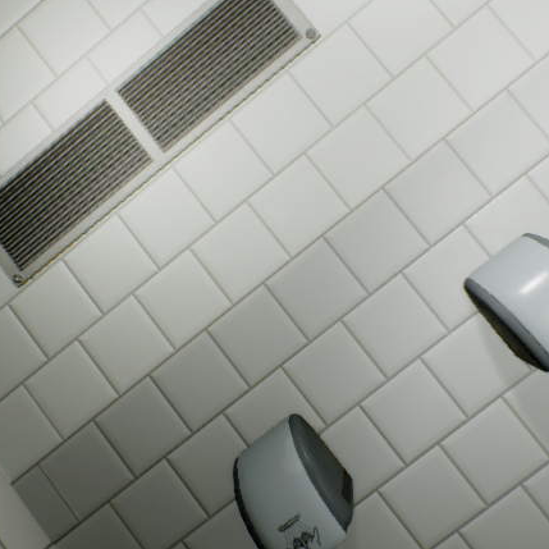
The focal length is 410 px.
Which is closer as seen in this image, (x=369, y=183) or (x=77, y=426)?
(x=369, y=183)

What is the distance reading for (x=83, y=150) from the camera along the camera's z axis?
144 cm

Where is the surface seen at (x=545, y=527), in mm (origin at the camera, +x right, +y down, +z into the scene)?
(855, 791, 1269)

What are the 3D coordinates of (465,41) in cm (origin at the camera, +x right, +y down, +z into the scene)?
(61, -75, 121)

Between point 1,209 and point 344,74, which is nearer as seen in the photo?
point 344,74

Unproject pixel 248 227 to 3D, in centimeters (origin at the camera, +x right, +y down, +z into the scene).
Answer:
(-8, -16, 137)

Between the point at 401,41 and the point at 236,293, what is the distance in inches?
38.9

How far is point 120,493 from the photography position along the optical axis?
151cm

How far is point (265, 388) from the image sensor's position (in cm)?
140

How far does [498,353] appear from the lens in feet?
4.13

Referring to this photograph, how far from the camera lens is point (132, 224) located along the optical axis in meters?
1.44

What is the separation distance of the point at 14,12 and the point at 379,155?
1.37m

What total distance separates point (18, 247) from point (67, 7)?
33.4 inches

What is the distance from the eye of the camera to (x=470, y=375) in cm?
128

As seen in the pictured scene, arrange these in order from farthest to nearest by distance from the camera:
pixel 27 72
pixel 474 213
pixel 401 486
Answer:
pixel 27 72 → pixel 401 486 → pixel 474 213

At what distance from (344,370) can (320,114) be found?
0.84 meters

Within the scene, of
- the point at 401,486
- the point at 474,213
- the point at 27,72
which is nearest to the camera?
the point at 474,213

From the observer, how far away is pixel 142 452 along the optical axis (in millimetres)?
1485

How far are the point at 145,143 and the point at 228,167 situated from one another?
292 millimetres

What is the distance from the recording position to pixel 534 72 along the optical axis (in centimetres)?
118

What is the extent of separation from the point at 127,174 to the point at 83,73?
392mm

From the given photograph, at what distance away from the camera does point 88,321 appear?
149 centimetres

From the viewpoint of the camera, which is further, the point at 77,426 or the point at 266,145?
the point at 77,426
